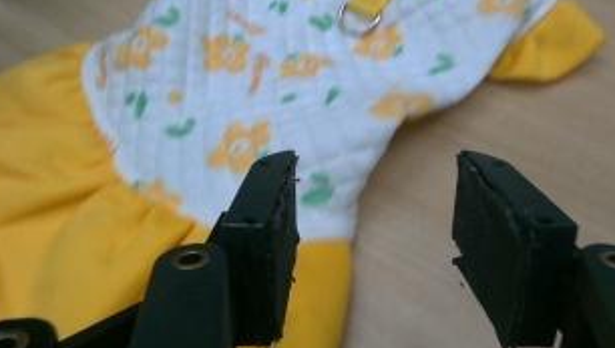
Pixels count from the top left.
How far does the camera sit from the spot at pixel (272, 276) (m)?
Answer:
0.076
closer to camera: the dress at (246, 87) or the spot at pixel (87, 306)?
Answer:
spot at pixel (87, 306)
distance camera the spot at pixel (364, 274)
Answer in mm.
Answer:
167
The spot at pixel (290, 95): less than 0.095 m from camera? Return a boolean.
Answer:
False
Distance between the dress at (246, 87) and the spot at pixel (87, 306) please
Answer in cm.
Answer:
11.8
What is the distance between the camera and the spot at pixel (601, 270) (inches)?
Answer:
2.4
